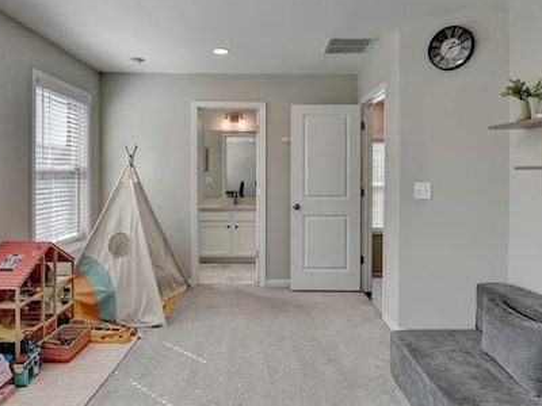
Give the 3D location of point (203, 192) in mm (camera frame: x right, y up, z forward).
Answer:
(-1063, 175, 6195)

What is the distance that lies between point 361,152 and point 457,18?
1750 millimetres

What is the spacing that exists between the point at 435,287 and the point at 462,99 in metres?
1.43

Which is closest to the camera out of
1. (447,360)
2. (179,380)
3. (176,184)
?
(447,360)

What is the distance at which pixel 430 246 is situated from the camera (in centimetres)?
307

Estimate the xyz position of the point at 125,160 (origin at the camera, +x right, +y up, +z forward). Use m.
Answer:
(-1.71, 0.51, 4.56)

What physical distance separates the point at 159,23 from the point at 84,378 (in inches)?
101

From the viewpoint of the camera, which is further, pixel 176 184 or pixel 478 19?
pixel 176 184

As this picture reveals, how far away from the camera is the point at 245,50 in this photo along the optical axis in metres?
3.66

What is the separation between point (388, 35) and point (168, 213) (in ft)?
9.84

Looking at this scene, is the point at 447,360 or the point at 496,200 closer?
the point at 447,360

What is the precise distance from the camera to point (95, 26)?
300 centimetres

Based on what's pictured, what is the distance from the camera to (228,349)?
3032 mm

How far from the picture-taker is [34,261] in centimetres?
265

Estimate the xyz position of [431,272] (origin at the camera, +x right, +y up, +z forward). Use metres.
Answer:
(1.21, -0.52, 3.08)

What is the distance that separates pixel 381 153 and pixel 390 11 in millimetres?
2578

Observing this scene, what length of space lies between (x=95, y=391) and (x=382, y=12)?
10.3ft

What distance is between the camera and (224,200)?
20.5 feet

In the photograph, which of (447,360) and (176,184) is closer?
(447,360)

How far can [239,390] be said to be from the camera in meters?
2.48

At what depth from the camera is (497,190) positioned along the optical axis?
2906mm

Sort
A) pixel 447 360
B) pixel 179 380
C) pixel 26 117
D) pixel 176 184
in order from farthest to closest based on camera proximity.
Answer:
pixel 176 184
pixel 26 117
pixel 179 380
pixel 447 360

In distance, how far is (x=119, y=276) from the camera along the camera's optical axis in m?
3.52
